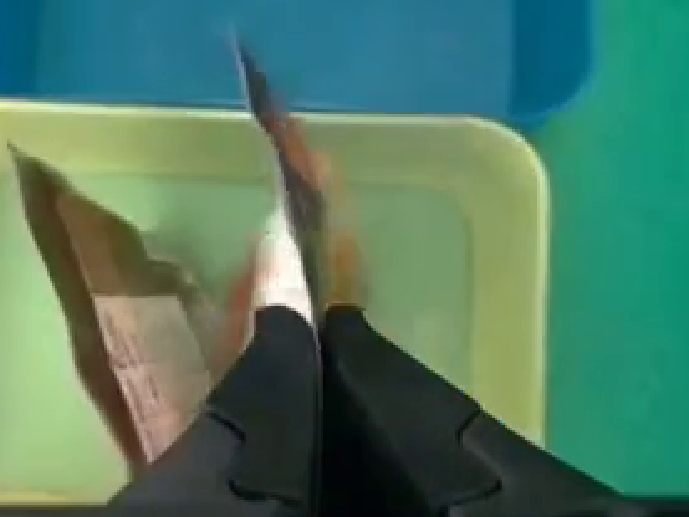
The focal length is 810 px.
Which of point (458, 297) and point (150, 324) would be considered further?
point (458, 297)

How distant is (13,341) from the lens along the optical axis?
0.264 m

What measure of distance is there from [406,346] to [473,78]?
93 millimetres

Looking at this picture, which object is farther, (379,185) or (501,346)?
(379,185)

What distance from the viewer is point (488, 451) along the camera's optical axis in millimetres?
69

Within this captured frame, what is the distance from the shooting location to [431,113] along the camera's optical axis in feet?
0.909

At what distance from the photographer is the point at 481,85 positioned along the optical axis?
27.8cm

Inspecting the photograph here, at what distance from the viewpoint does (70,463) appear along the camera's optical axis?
10.37 inches

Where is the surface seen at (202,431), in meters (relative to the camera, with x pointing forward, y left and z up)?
(0.070, 0.012, -0.015)

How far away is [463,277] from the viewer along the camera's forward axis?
266mm

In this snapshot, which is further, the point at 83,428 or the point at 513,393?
the point at 83,428

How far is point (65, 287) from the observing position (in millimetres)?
164

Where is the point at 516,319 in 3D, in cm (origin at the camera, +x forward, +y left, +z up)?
(22.4, -4.5, -1.6)

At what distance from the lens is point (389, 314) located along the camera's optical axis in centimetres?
26.7

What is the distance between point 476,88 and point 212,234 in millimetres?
102

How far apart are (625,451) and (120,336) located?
0.173 meters
